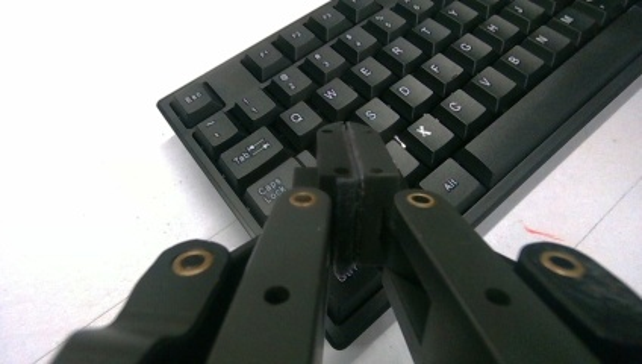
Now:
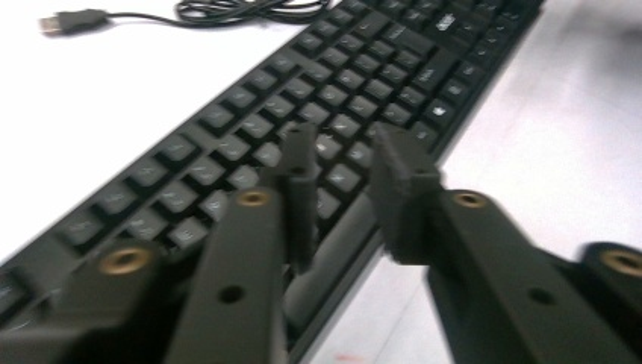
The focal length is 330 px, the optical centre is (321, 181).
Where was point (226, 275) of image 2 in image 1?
on the gripper
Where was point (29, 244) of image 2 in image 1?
[219, 65]
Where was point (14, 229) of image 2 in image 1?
[198, 69]
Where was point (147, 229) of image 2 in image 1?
[328, 62]
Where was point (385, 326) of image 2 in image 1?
[592, 210]
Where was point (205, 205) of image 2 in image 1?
[387, 48]
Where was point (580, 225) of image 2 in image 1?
out of view
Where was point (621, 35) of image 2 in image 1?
out of view
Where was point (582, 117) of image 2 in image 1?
out of view
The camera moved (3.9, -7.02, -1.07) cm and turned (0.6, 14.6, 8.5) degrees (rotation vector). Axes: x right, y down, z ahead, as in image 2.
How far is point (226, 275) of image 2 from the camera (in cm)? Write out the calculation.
Same point in image 1: it moves with the camera, so can't triangulate
Depth: about 5.3 cm
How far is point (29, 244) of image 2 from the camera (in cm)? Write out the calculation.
Same point in image 1: (219, 65)
Lens distortion: small
Without the rotation = (219, 65) rotated by (-0.6, -14.6, -8.5) degrees = (98, 79)
Parallax in y = 79 - 244 = -165 px
Pixels from centre = 79 - 181 = -102 px
Depth = (focal length * move down - pixels from centre * move ahead) / parallax = (330 * (-7.02) - (-102) * (-1.07)) / (-165) = (-2316.6 - 109.14) / (-165) = -2425.74 / (-165) = 14.7 cm
